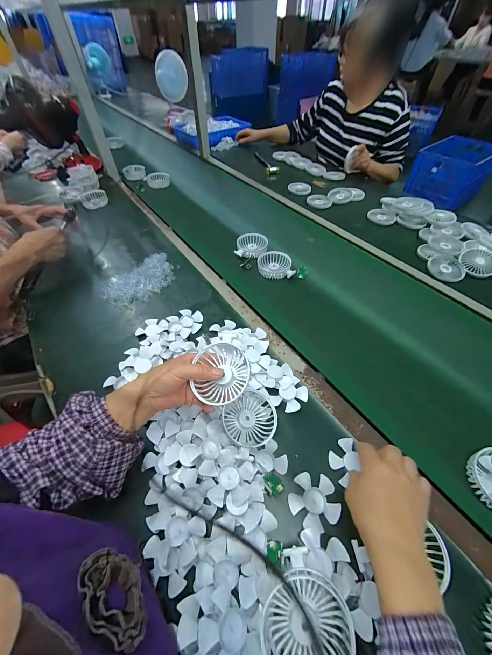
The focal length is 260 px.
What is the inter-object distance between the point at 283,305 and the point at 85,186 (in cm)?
95.4

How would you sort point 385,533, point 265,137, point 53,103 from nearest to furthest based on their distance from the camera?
point 385,533, point 53,103, point 265,137

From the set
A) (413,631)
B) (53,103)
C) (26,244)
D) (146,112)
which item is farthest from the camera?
(146,112)

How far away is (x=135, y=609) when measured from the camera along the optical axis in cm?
22.9

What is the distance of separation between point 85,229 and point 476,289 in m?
1.181

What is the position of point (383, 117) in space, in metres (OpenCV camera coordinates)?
(0.599, -0.916, 1.127)

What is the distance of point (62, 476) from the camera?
12.77 inches

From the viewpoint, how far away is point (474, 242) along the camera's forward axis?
29.59 inches

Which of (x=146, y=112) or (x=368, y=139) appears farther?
(x=146, y=112)

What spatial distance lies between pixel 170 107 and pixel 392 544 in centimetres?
267.3

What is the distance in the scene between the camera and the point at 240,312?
61.2cm

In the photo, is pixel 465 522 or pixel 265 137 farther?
pixel 265 137

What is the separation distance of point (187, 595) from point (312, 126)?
5.938 feet

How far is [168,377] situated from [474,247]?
88.7 centimetres

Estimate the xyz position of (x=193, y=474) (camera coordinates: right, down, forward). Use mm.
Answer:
(-76, 214, 376)

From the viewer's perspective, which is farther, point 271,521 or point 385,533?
point 271,521

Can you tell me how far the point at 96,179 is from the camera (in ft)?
3.541

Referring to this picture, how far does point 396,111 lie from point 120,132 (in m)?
1.703

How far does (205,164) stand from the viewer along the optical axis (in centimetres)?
126.7

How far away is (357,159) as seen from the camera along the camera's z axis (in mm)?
1049

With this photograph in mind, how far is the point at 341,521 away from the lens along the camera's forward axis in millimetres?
355

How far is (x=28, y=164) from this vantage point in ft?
4.170

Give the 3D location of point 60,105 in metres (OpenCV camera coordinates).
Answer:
(-0.751, -0.900, 1.049)
